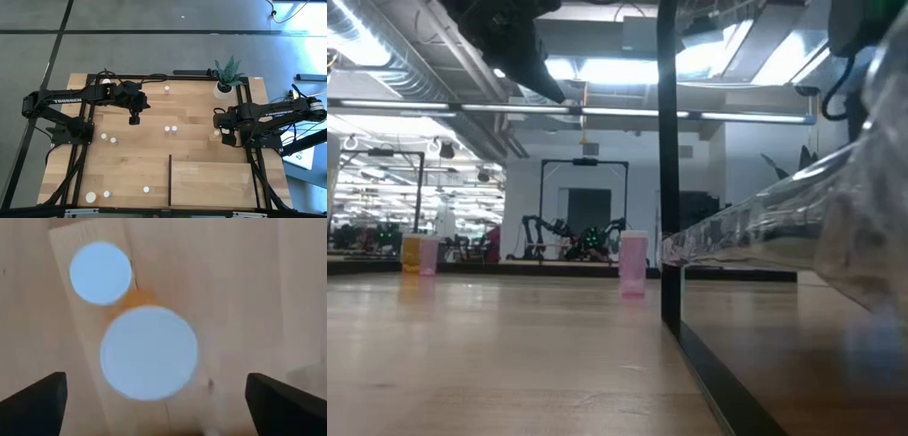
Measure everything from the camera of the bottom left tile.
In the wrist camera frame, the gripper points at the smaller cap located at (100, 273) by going up.
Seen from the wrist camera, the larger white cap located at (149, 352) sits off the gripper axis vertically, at 0.3 cm up.
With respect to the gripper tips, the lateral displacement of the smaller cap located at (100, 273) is 2.1 cm left.
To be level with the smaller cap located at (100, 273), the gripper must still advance 2.7 cm.
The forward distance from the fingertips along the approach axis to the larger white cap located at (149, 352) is 2.3 cm.
